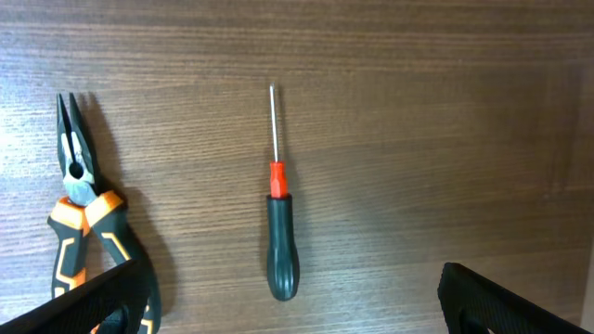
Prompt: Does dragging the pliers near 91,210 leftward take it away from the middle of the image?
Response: yes

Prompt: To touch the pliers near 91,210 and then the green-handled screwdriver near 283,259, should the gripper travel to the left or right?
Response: right

